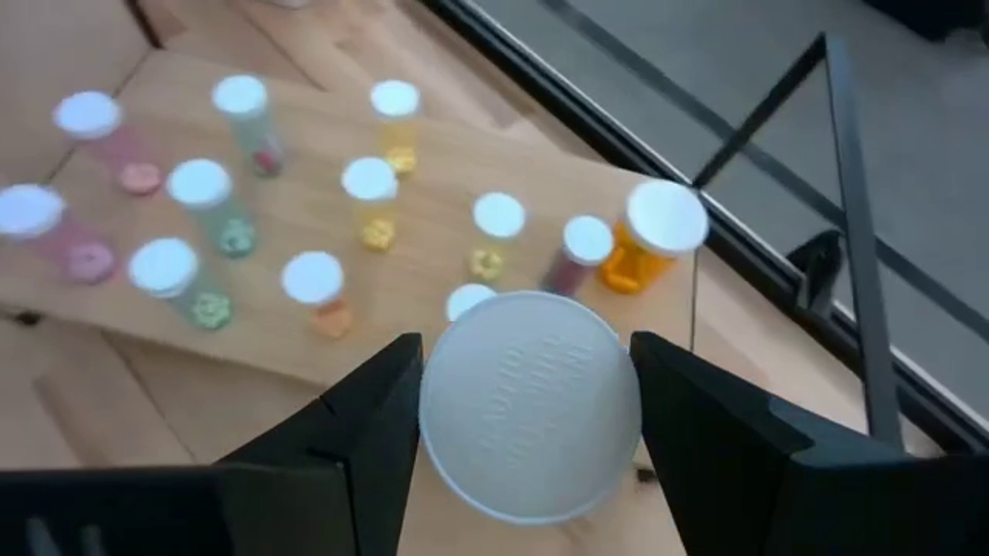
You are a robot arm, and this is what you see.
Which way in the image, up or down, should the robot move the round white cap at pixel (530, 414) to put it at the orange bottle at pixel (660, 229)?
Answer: up
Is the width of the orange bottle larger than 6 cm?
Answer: No.
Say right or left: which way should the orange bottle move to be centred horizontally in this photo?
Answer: left
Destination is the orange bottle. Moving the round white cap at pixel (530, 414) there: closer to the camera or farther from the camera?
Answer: farther
